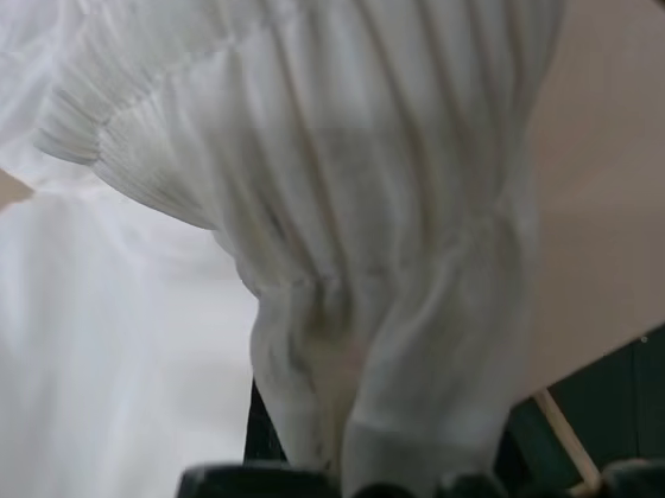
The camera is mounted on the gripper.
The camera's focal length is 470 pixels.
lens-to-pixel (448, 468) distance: 118 mm
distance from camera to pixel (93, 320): 226 mm
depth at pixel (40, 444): 207 mm
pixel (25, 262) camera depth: 245 mm
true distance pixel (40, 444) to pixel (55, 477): 17 mm
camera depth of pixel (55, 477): 201 mm
